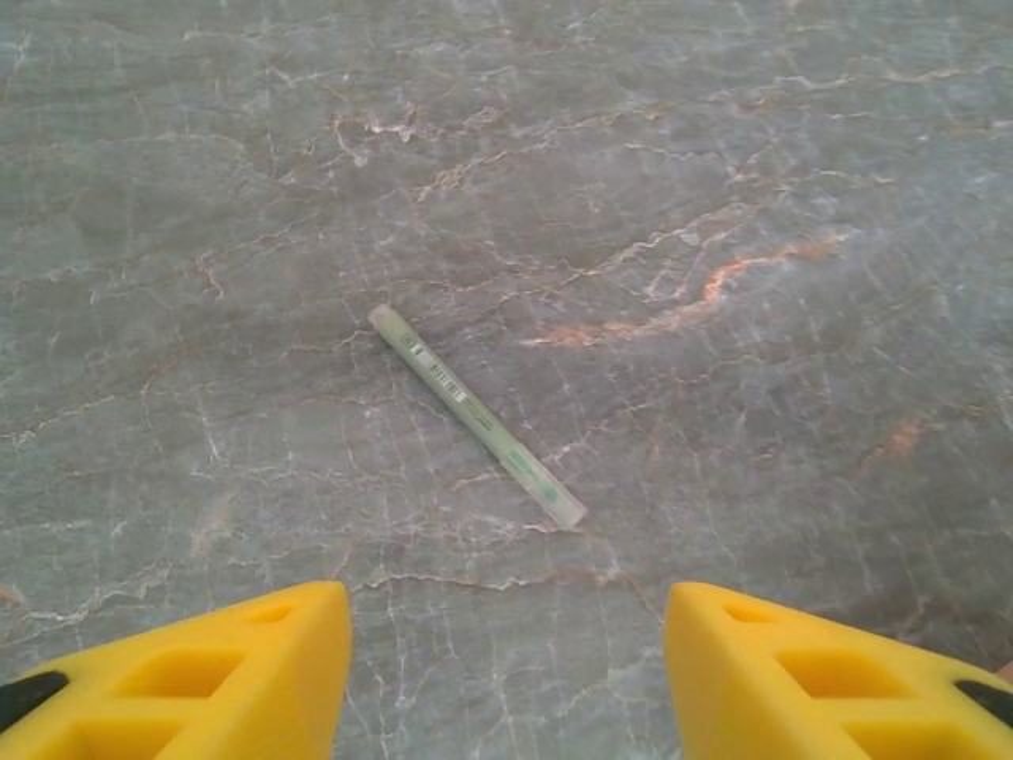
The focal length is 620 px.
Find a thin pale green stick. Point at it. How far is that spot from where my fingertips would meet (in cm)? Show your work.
Where the fingertips would meet: pixel (506, 612), depth: about 9.4 cm
Thin pale green stick: pixel (475, 415), depth: about 25.9 cm
Ahead = object depth - fingertip depth = 25.9 - 9.4 = 16.5 cm
Right of the fingertips: about -1.1 cm
Down from the fingertips: about -2.1 cm
Distance = sqrt(ahead^2 + right^2 + down^2) = sqrt(16.5^2 + (-1.1)^2 + (-2.1)^2) = 16.7 cm
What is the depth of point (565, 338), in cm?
27.8
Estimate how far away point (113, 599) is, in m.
0.222
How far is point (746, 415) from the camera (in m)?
0.281
